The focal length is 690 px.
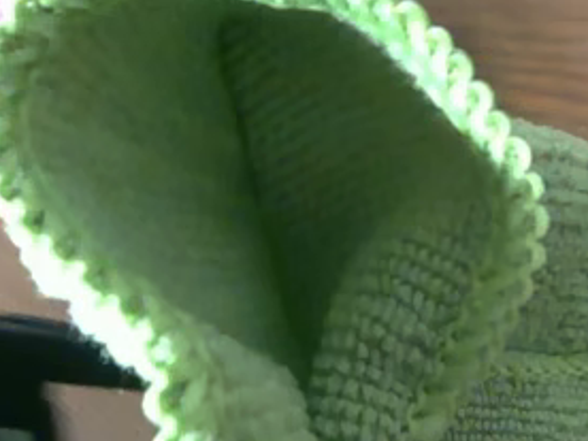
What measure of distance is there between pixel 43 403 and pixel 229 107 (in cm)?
7.8

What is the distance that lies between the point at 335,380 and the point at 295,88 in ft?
0.131

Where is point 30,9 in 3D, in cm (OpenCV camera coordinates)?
(-2.7, -2.2, 7.1)

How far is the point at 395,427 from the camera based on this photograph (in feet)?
0.248

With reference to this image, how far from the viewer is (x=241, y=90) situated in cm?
9.8

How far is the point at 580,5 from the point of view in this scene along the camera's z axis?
196 millimetres

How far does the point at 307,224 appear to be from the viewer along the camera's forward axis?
99mm

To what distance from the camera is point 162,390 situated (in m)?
0.065

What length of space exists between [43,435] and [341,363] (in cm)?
8.4

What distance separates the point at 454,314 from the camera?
0.261 ft

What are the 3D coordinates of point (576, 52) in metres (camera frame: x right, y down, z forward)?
(0.081, -0.048, 0.193)

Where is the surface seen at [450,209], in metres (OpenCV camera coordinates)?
(0.019, -0.001, 0.082)

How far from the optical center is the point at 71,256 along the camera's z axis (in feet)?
0.226

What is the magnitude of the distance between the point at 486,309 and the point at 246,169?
0.041m

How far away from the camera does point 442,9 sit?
229mm

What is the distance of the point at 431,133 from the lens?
0.085 m

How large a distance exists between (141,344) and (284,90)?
44 mm

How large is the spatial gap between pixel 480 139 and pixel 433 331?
2.2 centimetres
